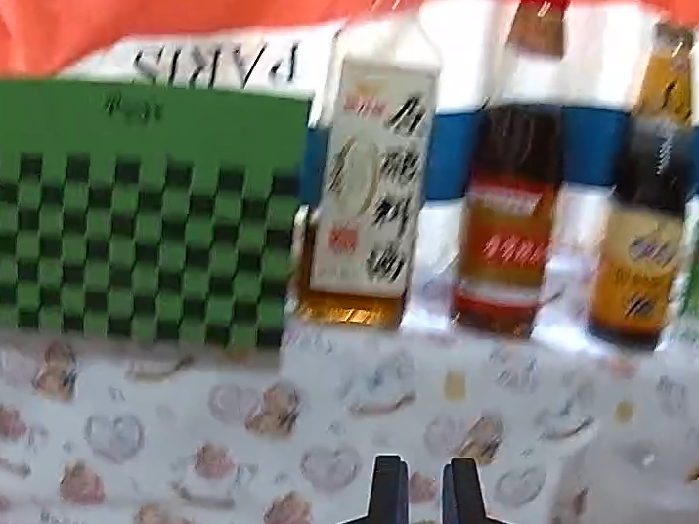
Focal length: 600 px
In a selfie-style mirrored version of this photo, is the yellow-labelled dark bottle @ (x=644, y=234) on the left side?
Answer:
Yes
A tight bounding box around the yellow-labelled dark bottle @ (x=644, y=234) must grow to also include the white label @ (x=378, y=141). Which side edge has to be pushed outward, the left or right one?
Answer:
Left
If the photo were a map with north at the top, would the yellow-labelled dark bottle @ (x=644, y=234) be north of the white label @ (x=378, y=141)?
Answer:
No
